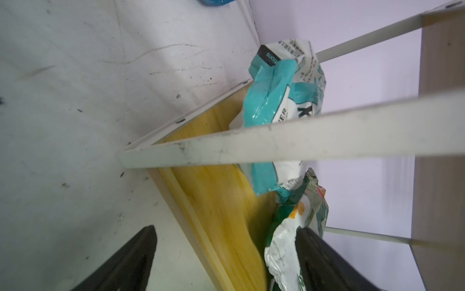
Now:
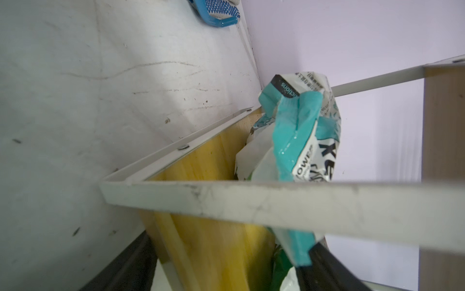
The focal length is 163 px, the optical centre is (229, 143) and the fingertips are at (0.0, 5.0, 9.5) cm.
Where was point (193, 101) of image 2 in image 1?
[199, 79]
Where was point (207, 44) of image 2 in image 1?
[209, 24]
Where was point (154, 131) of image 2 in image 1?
[168, 105]
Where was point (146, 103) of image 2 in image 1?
[160, 82]
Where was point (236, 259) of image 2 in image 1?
[236, 212]
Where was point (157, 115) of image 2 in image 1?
[169, 91]
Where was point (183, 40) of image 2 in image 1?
[186, 23]
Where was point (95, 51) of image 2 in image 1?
[118, 41]
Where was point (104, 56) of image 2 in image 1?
[125, 44]
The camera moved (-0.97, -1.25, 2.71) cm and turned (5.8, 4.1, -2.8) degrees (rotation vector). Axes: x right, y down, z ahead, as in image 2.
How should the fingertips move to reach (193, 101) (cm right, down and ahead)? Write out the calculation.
Match in image 1: (199, 79)
Lens distortion: small
Corrected for the turn = (199, 79) rotated by (-5.8, -4.1, 2.8) degrees = (191, 95)
Disparity in y = 95 − 101 = -6 px, too small to triangulate
Estimated depth ≈ 16.6 cm
Right of the camera ≈ -3.6 cm
Down from the camera ≈ -3.9 cm
From the fingertips = (right, down, depth) − fingertips = (-3.6, -3.9, 16.6) − (0.0, 5.0, 9.5) = (-3.6, -8.9, 7.1) cm
Between the fingers? no
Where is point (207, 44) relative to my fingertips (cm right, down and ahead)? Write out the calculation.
Match in image 1: (209, 24)
Lens distortion: small
Corrected for the turn = (209, 24) rotated by (-5.8, -4.1, 2.8) degrees = (204, 46)
Disparity in x = 204 − 207 = -3 px, too small to triangulate
Estimated depth ≈ 19.9 cm
Right of the camera ≈ -2.6 cm
Down from the camera ≈ -11.3 cm
From the fingertips = (right, down, depth) − fingertips = (-2.6, -11.3, 19.9) − (0.0, 5.0, 9.5) = (-2.6, -16.3, 10.4) cm
Between the fingers? no
